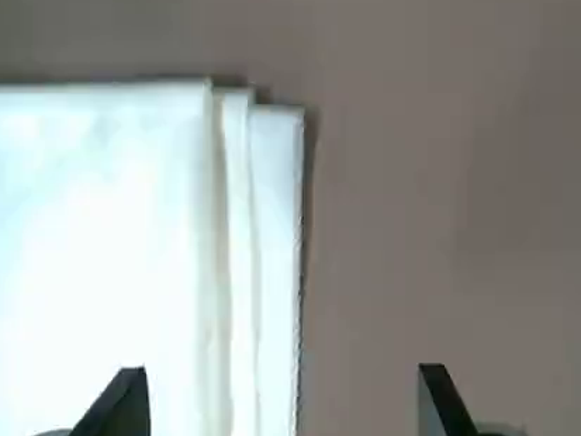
Along the camera's viewing axis, pixel x=82, y=110 is 28 centimetres out.
Along the camera's viewing axis, pixel x=220, y=63 is 26 centimetres out.
Along the camera's viewing axis, pixel x=132, y=287 is 28 centimetres out.
Along the camera's viewing axis, pixel x=235, y=218 is 26 centimetres out.
Along the camera's viewing axis, pixel x=419, y=9 is 23 centimetres out.
